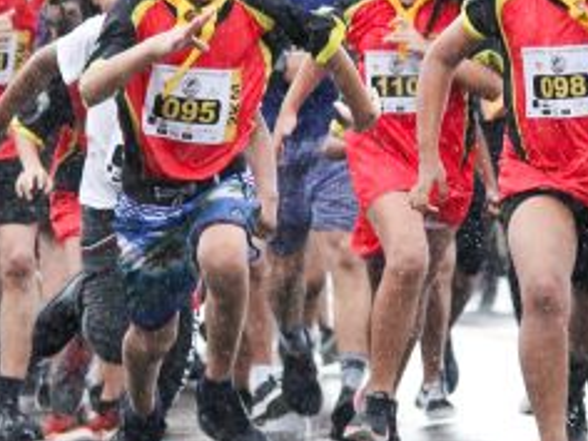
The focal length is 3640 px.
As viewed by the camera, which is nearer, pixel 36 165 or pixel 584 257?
pixel 584 257

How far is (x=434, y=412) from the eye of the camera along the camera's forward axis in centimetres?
1407

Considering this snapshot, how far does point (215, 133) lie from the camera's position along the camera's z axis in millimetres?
10462

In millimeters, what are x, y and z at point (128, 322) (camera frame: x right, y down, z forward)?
(-498, 307, 10941)

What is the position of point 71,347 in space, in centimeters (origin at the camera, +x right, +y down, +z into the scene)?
(-88, 50, 1433)

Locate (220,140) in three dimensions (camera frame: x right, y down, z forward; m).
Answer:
(-0.21, -0.23, 10.48)

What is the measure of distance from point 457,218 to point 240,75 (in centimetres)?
262

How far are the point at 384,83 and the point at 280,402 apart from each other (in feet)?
5.35

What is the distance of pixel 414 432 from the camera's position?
1360cm

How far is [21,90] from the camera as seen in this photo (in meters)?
11.6

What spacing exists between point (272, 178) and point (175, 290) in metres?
0.55

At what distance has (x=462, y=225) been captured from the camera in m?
13.6

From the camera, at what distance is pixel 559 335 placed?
33.8ft

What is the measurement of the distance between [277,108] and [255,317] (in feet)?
3.14

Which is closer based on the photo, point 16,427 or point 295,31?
point 295,31

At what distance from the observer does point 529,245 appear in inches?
410

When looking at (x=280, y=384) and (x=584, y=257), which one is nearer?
(x=584, y=257)

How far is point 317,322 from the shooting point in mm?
17751

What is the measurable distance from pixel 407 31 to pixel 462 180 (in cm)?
63

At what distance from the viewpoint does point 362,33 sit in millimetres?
12747

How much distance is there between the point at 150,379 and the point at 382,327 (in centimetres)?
164
